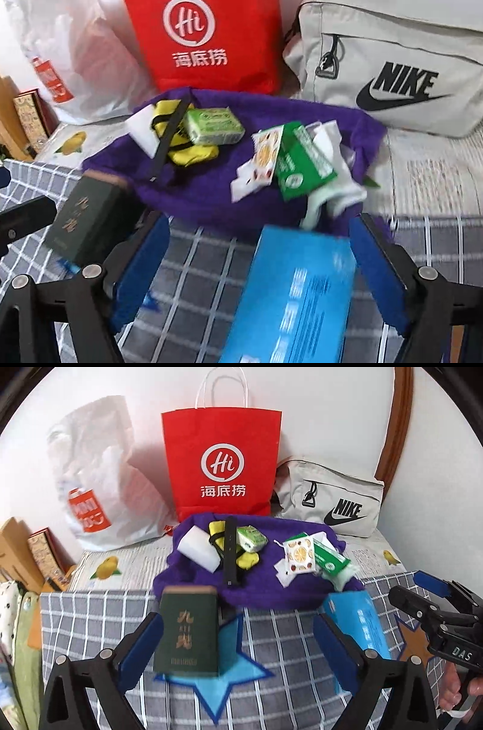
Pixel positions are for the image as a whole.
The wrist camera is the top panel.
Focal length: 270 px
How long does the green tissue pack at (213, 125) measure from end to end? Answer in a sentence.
Based on the photo, the length of the green tissue pack at (213, 125) is estimated at 8.2 cm.

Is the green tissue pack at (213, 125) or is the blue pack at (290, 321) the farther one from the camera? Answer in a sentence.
From the camera's viewpoint, the farther of the green tissue pack at (213, 125) and the blue pack at (290, 321) is the green tissue pack.

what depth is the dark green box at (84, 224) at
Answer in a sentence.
The estimated depth of the dark green box at (84, 224) from the camera is 25.1 cm.

